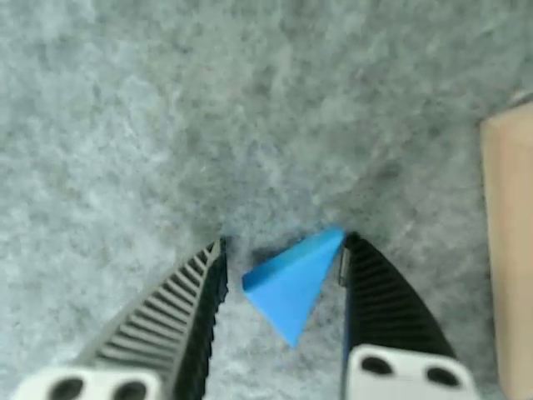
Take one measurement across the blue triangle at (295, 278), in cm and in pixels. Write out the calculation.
True size ≈ 2.0 cm
Endpoints: (262, 263), (320, 289)
Apparent size = √((320 − 262)² + (289 − 263)²) = 64 px
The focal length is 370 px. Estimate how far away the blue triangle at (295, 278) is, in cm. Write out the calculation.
Depth = focal length × true size ÷ apparent size = 370 × 2.0 ÷ 64 = 11.6 cm
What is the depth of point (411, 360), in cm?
7.5
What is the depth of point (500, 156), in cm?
9.9
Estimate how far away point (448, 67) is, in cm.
9.6
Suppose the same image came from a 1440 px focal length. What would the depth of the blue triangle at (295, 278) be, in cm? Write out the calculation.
Depth = focal length × true size ÷ apparent size = 1440 × 2.0 ÷ 64 = 45.0 cm
